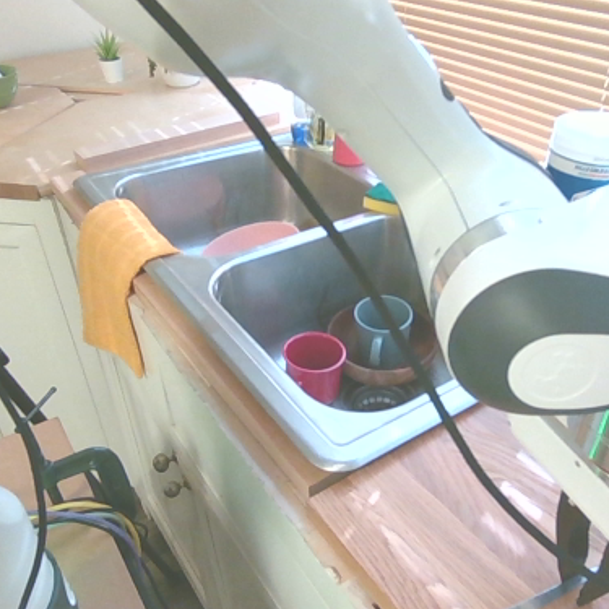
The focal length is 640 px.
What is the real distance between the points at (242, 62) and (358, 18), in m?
0.072
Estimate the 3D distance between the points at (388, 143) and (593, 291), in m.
0.141
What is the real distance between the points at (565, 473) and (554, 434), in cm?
2.8
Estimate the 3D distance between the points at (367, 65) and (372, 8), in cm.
3.4
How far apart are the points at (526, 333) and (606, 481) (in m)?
0.183
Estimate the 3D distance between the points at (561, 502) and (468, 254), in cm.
25.1
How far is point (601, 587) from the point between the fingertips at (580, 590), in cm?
4.8
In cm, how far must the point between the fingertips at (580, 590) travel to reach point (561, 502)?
8.0
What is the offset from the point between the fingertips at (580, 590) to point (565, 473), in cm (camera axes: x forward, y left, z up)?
-4.8, 2.8, 10.1
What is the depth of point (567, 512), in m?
0.466
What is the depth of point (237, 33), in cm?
21.5
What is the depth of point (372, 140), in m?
0.349
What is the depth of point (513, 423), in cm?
49.1
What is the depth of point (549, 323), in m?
0.276
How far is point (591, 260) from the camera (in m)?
0.282
